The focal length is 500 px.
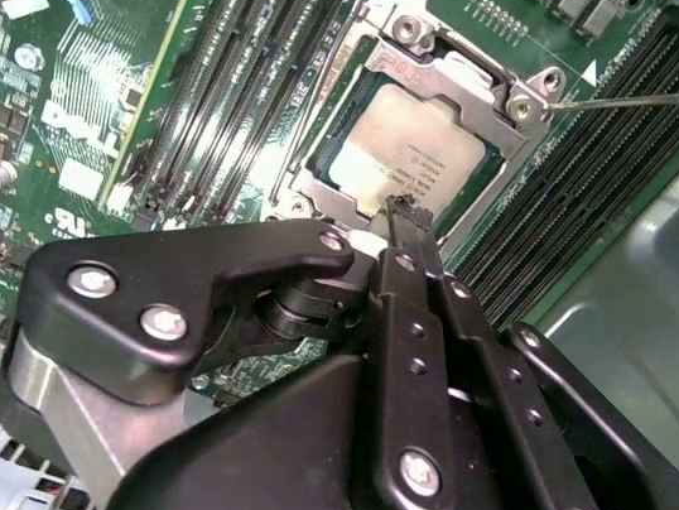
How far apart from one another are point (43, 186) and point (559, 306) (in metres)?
0.206

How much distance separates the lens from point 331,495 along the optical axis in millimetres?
64

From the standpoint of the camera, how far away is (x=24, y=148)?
17.8 cm

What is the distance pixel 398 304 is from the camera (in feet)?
0.330

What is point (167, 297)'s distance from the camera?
0.257 feet

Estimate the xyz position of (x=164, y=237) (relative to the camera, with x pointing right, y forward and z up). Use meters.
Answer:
(-0.031, 0.091, 0.003)

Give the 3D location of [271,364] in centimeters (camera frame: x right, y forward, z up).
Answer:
(-3.0, 22.6, -4.9)

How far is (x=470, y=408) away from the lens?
9.4 centimetres

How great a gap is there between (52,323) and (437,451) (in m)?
0.056

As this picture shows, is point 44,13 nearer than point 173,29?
No

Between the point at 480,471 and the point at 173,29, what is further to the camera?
the point at 173,29

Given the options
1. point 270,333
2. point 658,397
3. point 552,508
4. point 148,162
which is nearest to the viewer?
point 552,508

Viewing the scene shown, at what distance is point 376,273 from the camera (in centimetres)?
11.9

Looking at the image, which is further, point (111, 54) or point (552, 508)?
point (111, 54)

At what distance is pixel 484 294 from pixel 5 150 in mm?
185

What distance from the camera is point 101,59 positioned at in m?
0.163

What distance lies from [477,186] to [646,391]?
8.8 centimetres

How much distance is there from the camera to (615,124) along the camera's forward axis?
168 mm

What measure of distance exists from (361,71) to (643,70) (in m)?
0.093

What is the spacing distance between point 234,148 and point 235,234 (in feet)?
0.260

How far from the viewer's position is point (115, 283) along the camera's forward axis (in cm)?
7.6

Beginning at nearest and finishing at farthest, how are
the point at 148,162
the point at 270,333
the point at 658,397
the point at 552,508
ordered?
the point at 552,508
the point at 270,333
the point at 658,397
the point at 148,162

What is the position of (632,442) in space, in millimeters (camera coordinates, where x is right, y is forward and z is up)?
(59, 97, -38)
